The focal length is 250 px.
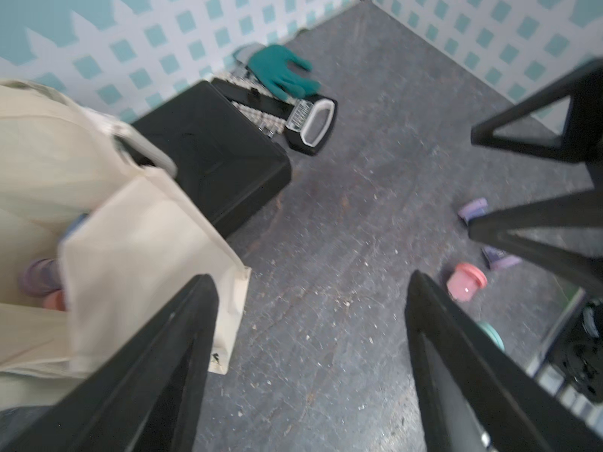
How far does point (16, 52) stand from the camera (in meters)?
0.34

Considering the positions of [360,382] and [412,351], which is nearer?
[412,351]

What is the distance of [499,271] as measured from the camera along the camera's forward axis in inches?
16.27

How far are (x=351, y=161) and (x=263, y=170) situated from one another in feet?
0.59

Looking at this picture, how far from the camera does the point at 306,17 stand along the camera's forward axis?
0.56 m

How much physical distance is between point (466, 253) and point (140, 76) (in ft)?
2.08

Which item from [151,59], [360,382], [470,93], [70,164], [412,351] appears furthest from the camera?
[470,93]

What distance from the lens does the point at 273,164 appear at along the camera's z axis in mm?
438

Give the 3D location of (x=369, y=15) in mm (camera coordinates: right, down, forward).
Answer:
(176, -512, 635)

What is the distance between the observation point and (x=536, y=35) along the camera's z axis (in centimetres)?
46.8

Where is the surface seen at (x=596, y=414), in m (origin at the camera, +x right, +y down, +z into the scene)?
(0.383, 0.228, 0.325)

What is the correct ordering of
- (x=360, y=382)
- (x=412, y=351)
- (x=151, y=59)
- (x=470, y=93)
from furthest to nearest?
(x=470, y=93) > (x=151, y=59) > (x=360, y=382) > (x=412, y=351)

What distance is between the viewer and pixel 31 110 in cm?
21.1

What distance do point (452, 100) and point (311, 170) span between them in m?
0.35

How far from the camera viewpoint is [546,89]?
0.17m

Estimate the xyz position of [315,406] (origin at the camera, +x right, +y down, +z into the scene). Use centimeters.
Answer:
(1.9, 21.5, 32.9)

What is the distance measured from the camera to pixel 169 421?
74 mm

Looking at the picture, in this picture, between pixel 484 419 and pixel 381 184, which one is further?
pixel 381 184

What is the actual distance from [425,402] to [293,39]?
684 millimetres

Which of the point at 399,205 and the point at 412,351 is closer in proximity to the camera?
the point at 412,351

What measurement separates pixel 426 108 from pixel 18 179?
0.64 m

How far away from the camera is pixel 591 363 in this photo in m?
0.34

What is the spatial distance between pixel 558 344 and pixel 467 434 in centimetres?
45.1
